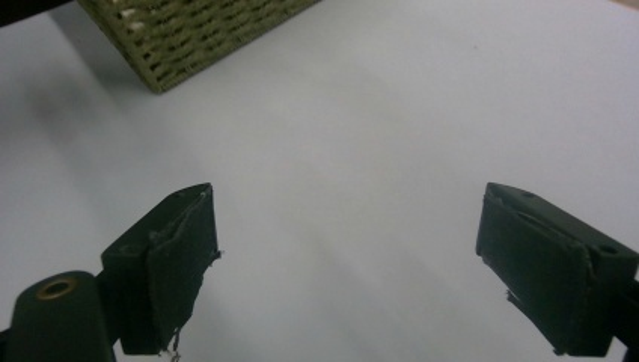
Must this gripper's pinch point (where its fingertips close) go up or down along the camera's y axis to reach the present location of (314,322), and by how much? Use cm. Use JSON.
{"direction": "down", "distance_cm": 6.6}

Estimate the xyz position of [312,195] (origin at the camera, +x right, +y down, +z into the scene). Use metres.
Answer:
(-0.003, 0.009, 0.213)

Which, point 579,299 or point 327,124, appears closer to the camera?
point 579,299

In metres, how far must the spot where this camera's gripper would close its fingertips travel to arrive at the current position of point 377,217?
0.093

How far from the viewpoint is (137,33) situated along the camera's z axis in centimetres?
22.8

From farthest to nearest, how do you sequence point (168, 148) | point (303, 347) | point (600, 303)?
point (168, 148)
point (303, 347)
point (600, 303)

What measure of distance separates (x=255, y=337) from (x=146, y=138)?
16.8cm

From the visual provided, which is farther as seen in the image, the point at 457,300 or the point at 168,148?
the point at 168,148

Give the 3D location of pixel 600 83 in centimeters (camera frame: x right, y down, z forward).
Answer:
(20.9, -7.3, 24.0)

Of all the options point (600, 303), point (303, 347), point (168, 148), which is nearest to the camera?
point (600, 303)

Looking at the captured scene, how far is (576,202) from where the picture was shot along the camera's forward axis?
7.65 inches

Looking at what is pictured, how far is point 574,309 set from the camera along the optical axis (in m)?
0.064

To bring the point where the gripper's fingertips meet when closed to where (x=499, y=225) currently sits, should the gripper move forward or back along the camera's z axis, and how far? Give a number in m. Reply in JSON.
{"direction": "back", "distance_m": 0.028}

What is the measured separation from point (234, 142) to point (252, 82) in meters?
0.062

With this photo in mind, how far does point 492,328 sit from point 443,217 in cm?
6.3

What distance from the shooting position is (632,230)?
18.2 centimetres

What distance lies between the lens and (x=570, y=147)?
215 millimetres

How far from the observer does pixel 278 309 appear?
17.8 centimetres

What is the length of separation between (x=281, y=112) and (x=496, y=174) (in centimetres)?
15.7

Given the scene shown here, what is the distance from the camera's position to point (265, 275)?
18.8cm

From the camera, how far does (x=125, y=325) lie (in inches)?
2.57

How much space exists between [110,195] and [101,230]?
26mm

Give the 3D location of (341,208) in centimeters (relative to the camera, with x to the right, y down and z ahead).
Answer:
(1.5, 1.7, 20.6)

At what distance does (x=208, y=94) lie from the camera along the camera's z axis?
266mm

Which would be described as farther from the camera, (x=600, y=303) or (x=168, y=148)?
(x=168, y=148)

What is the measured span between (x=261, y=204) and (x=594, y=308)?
0.174m

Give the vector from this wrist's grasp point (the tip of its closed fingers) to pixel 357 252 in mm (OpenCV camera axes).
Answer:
(14, 33, 78)
